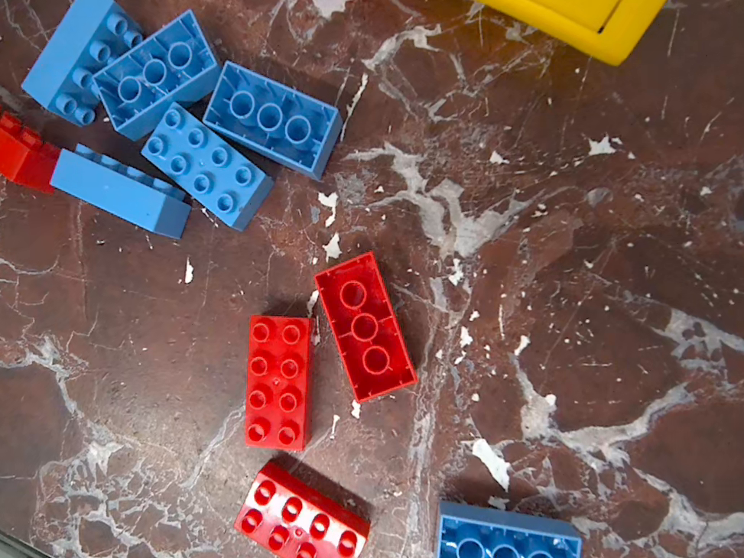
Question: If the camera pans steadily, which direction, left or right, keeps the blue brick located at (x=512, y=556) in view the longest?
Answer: right

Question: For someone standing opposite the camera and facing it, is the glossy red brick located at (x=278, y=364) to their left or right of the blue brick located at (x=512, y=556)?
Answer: right

